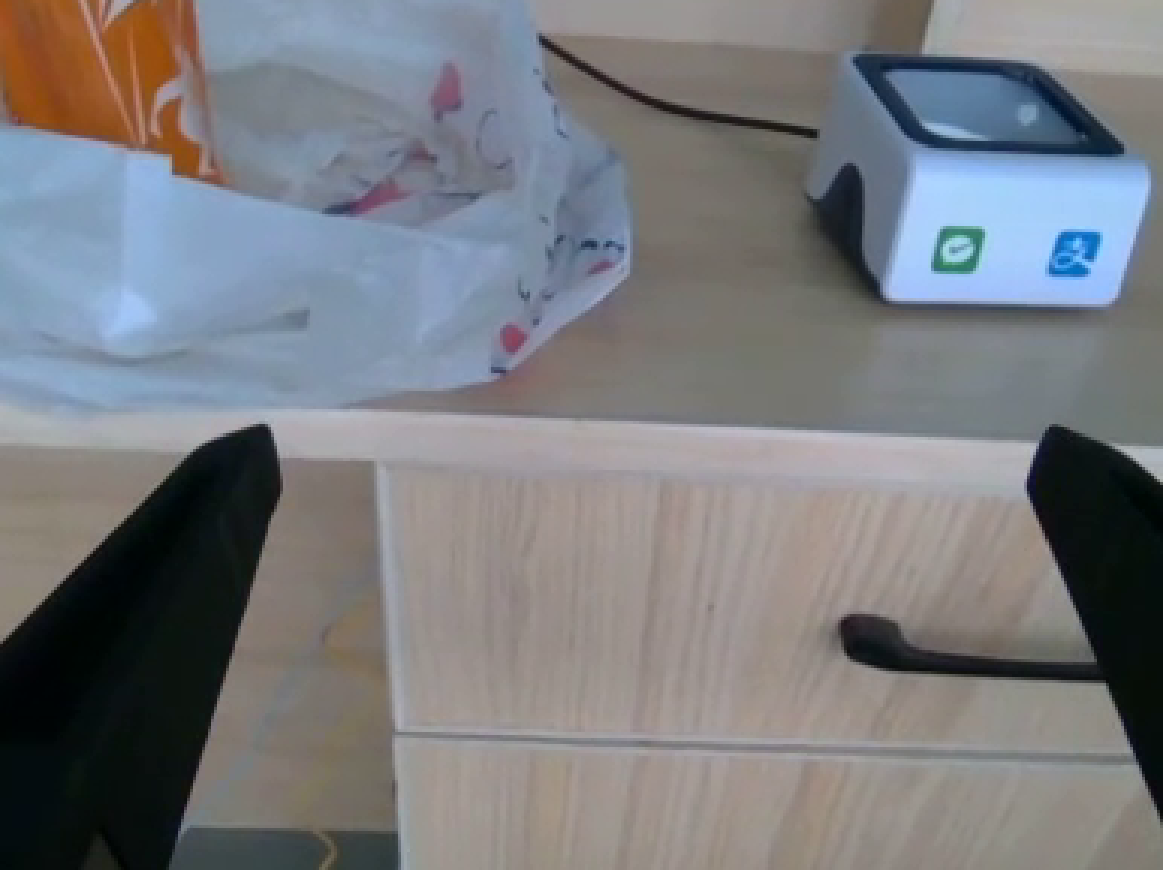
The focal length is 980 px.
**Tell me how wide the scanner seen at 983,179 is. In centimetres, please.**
around 13.2 centimetres

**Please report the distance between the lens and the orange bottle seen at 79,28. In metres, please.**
around 0.279 metres

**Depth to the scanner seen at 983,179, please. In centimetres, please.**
around 34.6 centimetres

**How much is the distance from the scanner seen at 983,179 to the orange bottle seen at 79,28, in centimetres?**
around 29.5 centimetres

